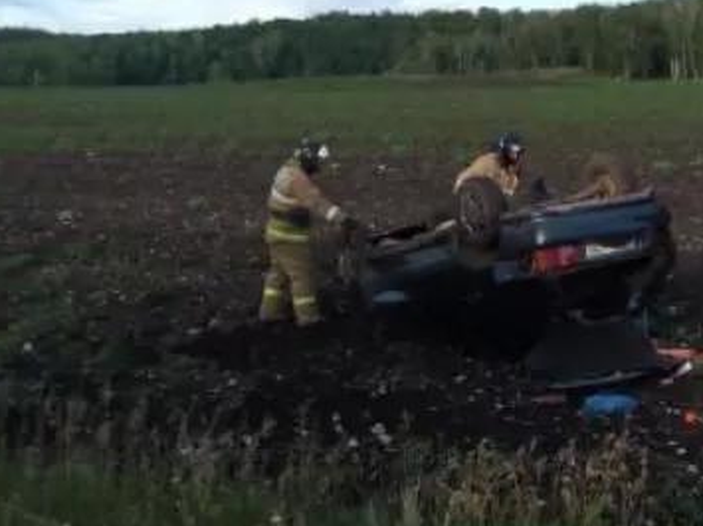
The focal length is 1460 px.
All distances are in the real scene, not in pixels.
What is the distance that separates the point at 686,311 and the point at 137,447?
6066 mm

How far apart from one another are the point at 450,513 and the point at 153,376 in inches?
228

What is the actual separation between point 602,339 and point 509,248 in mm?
1060

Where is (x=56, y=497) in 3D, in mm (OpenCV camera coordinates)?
(-1098, 879, 5709)

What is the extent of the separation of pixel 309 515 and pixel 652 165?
24.1 m

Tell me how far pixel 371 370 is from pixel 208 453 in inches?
167

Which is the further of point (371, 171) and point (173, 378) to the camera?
point (371, 171)

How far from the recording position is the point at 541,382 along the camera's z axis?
10126 mm

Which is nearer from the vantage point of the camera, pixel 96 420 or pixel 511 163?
pixel 96 420

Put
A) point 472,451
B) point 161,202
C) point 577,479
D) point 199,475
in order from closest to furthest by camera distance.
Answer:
point 199,475 → point 577,479 → point 472,451 → point 161,202

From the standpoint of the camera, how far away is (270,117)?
58.6 metres

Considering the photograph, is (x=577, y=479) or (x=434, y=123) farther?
(x=434, y=123)

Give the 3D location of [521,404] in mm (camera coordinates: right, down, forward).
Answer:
(1136, 944, 9742)

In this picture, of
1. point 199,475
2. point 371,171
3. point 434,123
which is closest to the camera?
point 199,475

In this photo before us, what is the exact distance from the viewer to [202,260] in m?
16.2

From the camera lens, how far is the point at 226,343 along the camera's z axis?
1157cm

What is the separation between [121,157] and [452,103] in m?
42.0

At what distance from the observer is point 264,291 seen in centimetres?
1295

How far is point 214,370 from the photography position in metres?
11.0

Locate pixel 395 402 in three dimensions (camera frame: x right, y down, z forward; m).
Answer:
(0.30, 0.93, 9.81)

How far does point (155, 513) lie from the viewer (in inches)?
215

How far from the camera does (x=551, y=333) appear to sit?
1027cm

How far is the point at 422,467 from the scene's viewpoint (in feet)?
27.0
